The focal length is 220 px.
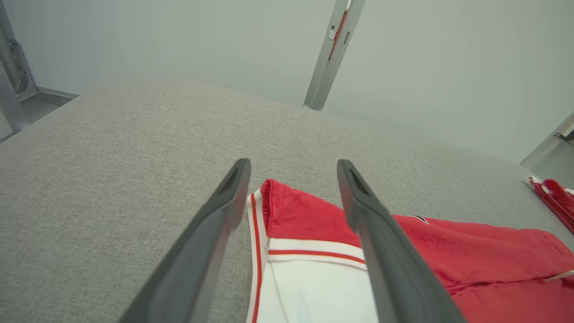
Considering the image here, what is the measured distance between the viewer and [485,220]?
0.999 ft

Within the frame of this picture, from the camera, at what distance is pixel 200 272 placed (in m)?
0.060

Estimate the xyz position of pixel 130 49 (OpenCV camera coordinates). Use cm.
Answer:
(-49.6, -33.2, 67.1)

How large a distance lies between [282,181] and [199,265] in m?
0.203

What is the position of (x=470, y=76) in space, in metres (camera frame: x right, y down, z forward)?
(0.611, -0.256, 0.701)

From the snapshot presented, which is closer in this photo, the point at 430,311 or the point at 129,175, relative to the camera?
the point at 430,311

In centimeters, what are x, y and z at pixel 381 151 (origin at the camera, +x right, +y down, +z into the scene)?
(16.5, -0.4, 37.8)

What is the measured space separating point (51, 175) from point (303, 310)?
0.265 meters

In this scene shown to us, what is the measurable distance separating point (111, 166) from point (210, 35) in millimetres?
564

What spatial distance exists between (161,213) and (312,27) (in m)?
0.635

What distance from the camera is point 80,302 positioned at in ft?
0.457

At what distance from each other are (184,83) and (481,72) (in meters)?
0.894

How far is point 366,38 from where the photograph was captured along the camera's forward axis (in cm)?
64.2

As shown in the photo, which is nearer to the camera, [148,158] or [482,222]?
[148,158]

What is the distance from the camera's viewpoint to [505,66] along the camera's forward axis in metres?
0.677

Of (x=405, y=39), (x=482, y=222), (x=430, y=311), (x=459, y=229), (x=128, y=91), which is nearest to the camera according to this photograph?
(x=430, y=311)

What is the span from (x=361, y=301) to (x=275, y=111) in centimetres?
31.5

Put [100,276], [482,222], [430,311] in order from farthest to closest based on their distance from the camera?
[482,222] > [100,276] > [430,311]

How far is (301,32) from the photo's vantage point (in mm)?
640

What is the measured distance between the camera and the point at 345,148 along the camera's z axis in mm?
354

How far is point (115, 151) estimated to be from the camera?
0.791 ft

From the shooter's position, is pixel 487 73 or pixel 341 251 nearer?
pixel 341 251

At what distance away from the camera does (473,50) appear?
2.137ft
